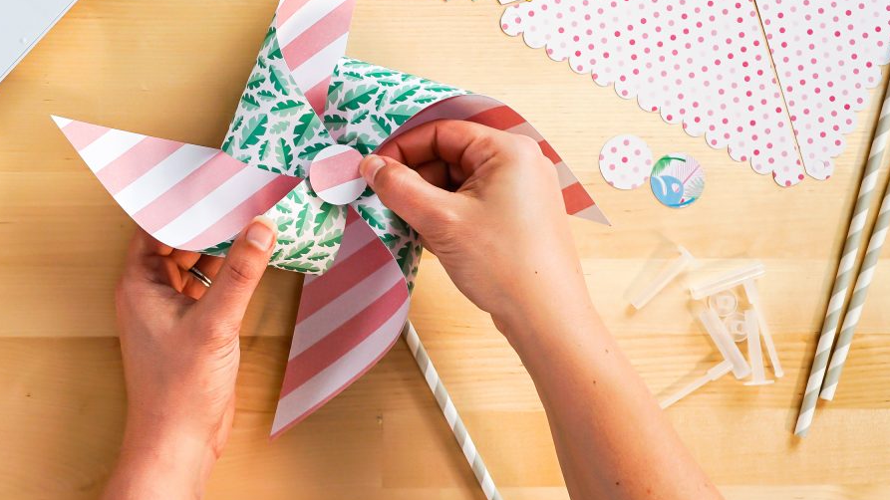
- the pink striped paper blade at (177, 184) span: 10.5 centimeters
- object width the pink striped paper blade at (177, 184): 4.5 centimeters
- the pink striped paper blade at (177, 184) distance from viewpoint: 45.9 centimeters
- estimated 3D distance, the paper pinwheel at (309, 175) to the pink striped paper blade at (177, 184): 6.2 centimeters
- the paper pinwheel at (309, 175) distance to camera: 44.9 centimeters
